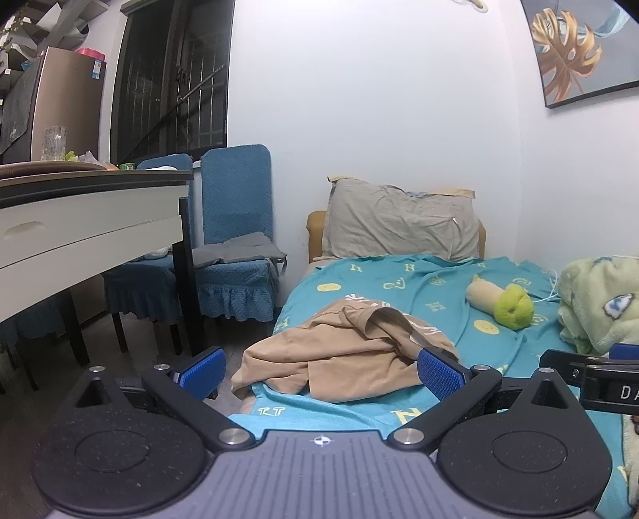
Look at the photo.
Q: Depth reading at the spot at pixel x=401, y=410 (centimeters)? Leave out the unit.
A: 36.6
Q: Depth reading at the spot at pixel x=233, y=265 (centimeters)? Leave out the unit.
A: 111.8
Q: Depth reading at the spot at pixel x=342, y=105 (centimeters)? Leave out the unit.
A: 117.8
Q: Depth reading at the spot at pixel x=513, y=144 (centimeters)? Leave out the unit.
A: 119.1
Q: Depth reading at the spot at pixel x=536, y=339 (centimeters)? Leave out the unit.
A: 54.6
